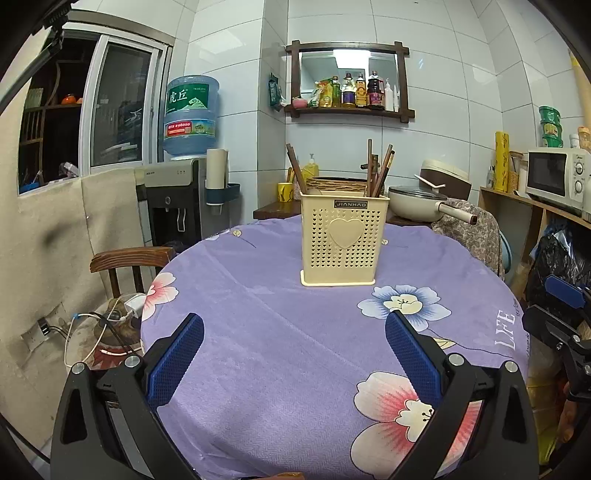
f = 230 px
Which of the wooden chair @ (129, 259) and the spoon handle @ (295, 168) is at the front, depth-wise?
the spoon handle
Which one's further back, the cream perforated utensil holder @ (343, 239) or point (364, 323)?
the cream perforated utensil holder @ (343, 239)
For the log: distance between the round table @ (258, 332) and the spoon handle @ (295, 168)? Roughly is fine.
11 inches
